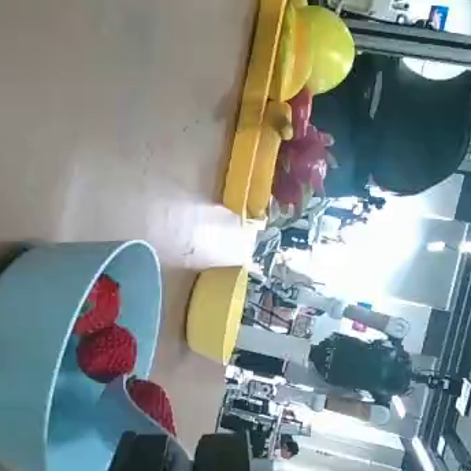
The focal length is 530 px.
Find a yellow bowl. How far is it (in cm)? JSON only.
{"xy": [212, 319], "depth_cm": 56.2}
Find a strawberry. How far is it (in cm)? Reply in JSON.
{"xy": [107, 352], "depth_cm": 25.2}
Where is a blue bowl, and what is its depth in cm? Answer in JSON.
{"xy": [33, 411], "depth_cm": 18.2}
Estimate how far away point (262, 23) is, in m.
0.60
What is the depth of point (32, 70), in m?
0.21
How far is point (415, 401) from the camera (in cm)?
682.6
